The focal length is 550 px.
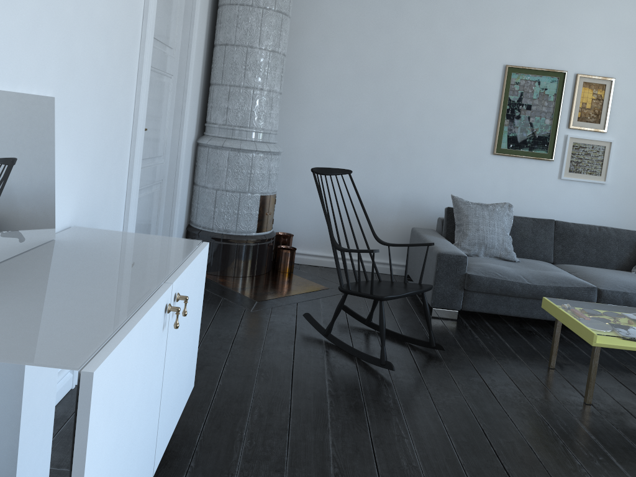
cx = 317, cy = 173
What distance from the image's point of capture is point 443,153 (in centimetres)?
500

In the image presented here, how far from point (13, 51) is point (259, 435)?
1660 mm

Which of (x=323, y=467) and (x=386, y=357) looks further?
(x=386, y=357)

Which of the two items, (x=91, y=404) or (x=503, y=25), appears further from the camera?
(x=503, y=25)

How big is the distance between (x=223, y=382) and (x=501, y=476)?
1.26 meters

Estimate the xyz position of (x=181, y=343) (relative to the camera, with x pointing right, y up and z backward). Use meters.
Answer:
(-0.47, -0.59, -1.89)

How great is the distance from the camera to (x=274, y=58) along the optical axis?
4382 mm

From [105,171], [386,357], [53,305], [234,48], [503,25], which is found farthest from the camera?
[53,305]

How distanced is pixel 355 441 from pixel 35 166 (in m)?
1.61

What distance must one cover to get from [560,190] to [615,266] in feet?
2.63

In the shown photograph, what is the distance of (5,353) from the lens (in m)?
7.30

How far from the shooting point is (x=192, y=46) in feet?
12.6

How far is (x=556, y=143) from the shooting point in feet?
16.4

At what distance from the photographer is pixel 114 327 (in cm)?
802

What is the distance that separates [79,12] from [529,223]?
3.91 meters

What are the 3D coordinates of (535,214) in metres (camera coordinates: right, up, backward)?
(2.01, -0.38, -5.05)

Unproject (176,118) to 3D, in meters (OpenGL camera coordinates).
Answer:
(-1.00, 0.39, -3.87)

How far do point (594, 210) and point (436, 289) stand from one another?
2.12 meters

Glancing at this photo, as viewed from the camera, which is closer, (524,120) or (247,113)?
(247,113)

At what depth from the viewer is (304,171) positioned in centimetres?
499

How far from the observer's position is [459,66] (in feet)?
16.2

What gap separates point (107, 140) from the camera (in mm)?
2505

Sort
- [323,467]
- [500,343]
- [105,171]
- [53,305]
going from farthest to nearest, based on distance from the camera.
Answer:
[53,305], [500,343], [105,171], [323,467]
